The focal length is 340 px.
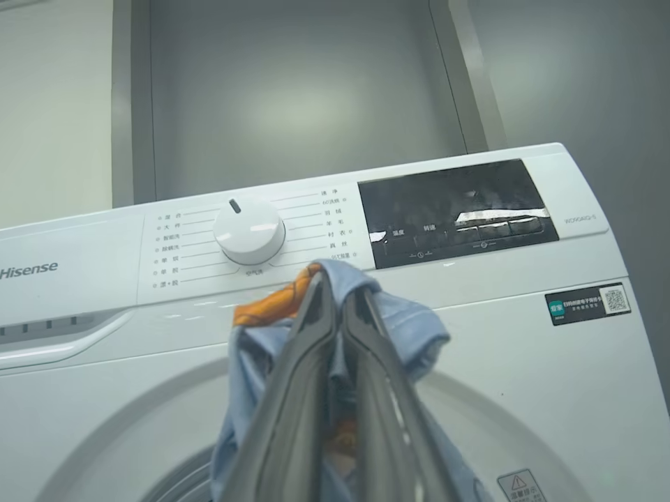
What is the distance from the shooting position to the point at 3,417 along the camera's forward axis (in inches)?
10.07

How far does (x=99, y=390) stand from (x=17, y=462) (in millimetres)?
80

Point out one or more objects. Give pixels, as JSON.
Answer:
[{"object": "blue fabric", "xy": [406, 328]}]

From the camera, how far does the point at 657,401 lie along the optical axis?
0.239 metres

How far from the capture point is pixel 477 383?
24.4 cm

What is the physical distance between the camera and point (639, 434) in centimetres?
23.6

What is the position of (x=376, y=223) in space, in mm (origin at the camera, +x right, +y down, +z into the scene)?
(32, -20, 258)

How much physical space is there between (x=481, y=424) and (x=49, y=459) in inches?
12.67

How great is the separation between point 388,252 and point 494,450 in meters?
0.168

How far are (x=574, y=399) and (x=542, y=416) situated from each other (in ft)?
0.090

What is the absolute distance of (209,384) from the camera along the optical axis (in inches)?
10.60

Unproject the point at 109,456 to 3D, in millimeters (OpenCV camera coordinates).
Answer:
(-173, 158, 268)

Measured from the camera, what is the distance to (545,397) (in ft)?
0.792

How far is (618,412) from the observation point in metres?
0.239

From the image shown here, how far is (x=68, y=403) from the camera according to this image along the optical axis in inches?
10.15
